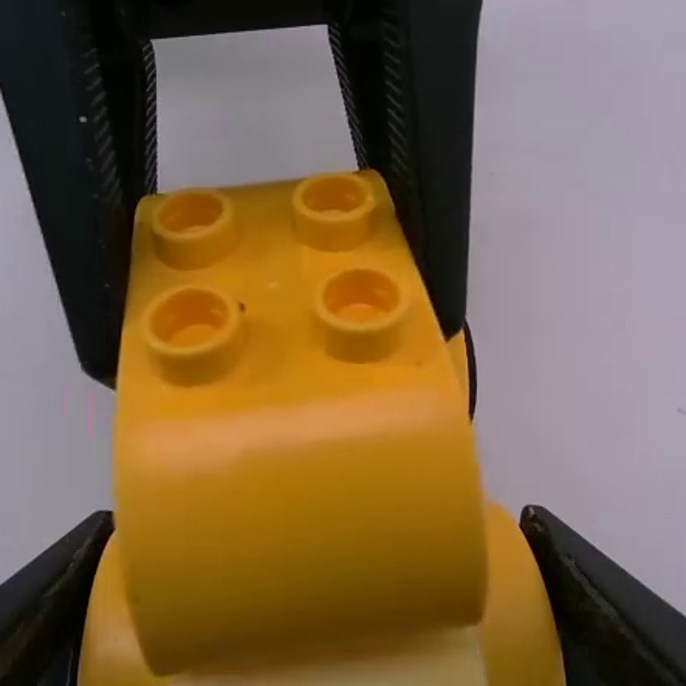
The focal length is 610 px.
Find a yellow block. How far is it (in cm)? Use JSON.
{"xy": [296, 483], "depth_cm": 5.8}
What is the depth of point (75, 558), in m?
0.077
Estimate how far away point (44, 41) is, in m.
0.064
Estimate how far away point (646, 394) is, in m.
0.133
